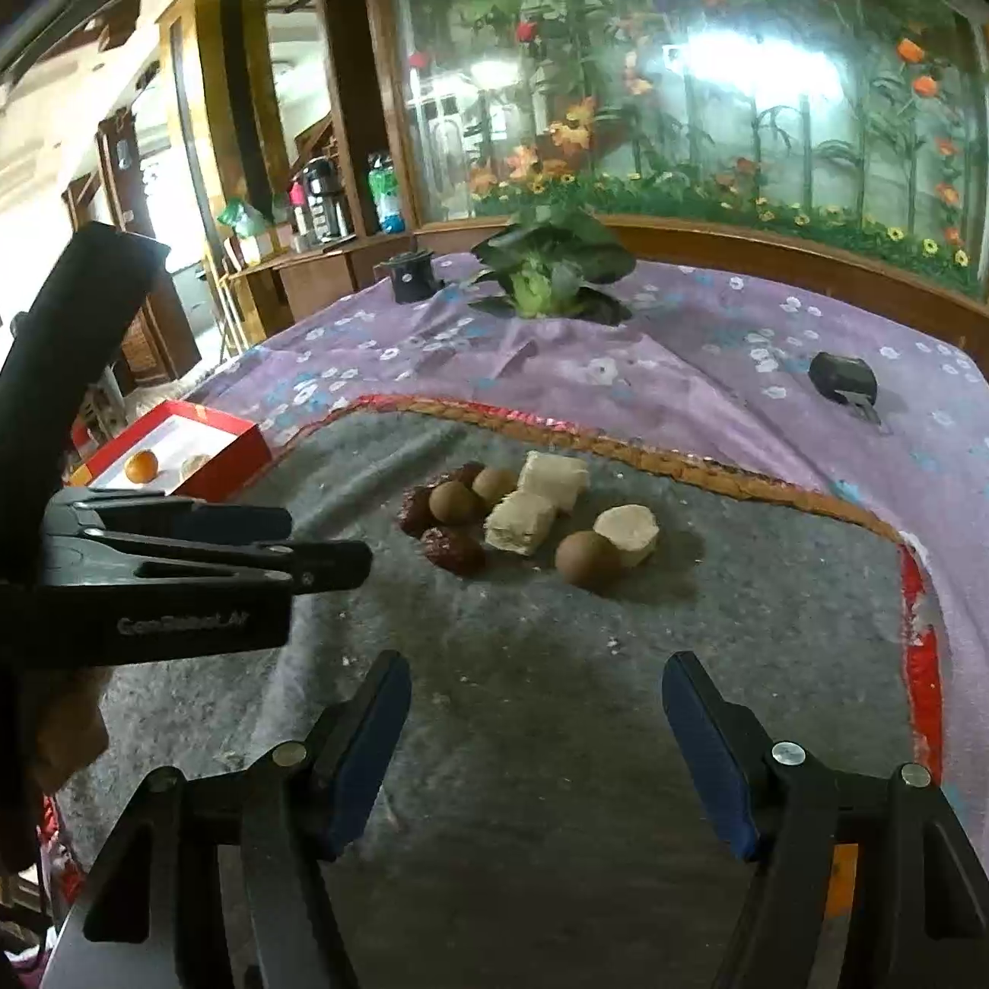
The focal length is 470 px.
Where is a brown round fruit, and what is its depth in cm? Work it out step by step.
Position in the image: (589, 561)
Edges: (565, 537), (608, 583)
Span in pixels = √((608 − 565)² + (583 − 537)²) = 63 px
True span ≈ 2.6 cm
Distance from the camera = focal length × true span ÷ span in pixels = 470 × 2.6 ÷ 63 = 19.4 cm
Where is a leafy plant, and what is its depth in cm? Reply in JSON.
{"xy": [554, 249], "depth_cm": 37.0}
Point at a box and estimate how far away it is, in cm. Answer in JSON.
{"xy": [179, 430], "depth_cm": 36.9}
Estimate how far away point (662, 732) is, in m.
0.15
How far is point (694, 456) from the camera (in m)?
0.25
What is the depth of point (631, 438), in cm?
26.0
